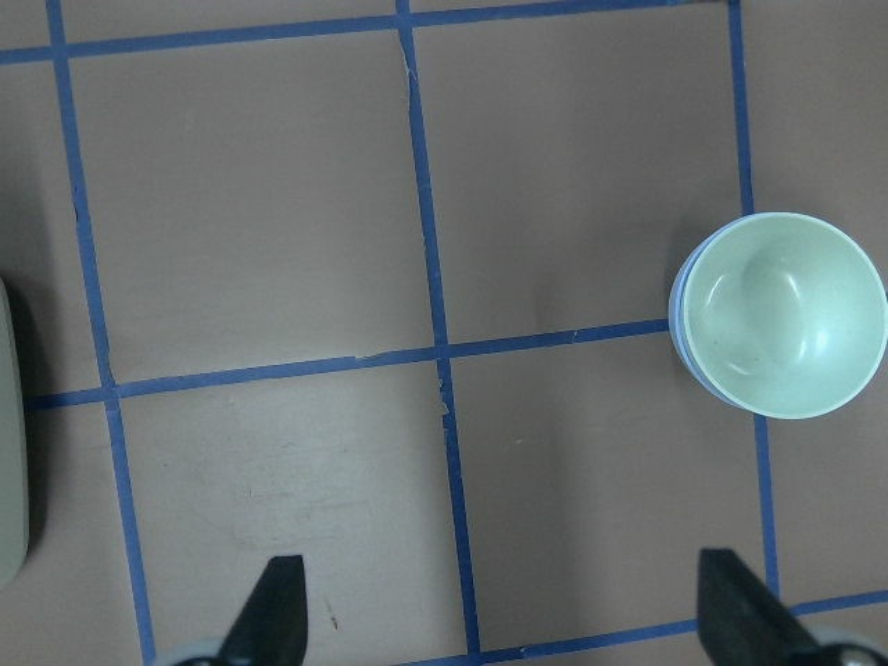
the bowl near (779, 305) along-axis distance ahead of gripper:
12.7 in
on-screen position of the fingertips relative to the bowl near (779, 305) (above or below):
below
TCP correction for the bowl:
right by 9.2 in, up by 1.8 in
